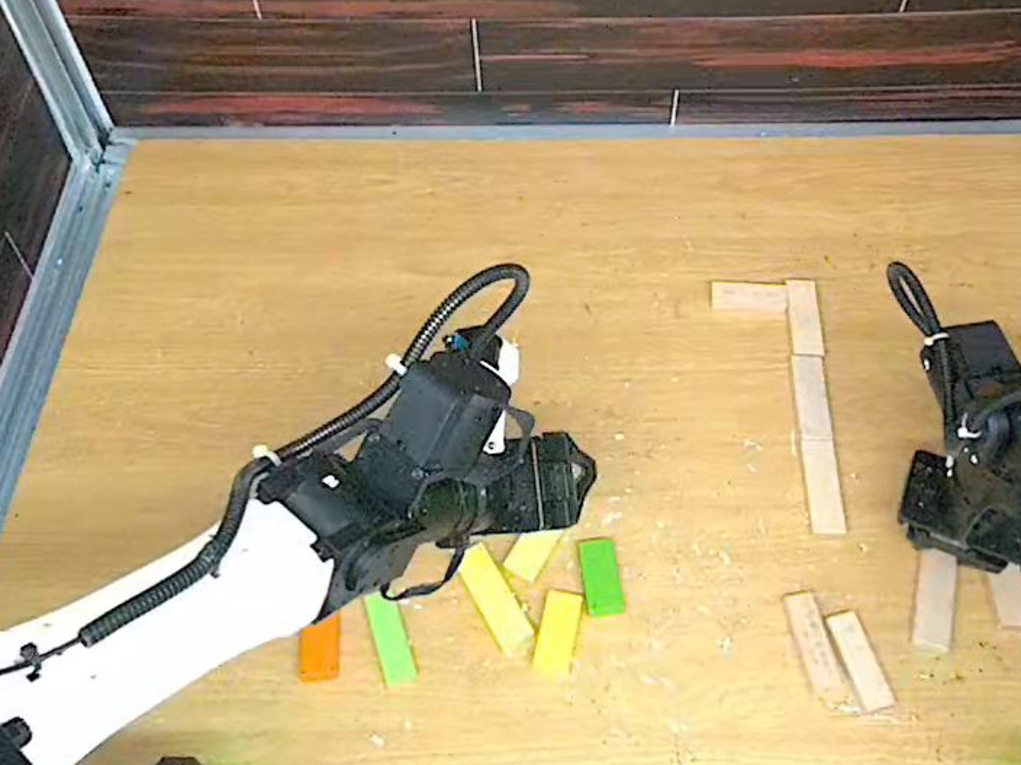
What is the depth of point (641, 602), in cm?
88.2
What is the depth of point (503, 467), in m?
0.74
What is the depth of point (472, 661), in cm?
85.5
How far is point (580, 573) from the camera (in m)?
0.89
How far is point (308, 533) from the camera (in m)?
0.57
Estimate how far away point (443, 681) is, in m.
0.84
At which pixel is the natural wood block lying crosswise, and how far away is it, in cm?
(728, 296), 106.0 cm
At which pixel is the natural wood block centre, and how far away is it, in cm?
(817, 422), 98.1 cm
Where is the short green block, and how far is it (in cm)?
(601, 557), 90.0 cm
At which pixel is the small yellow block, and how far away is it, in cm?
(556, 642), 85.1 cm
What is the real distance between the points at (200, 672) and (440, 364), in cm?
21.7
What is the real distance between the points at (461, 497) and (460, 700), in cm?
24.3
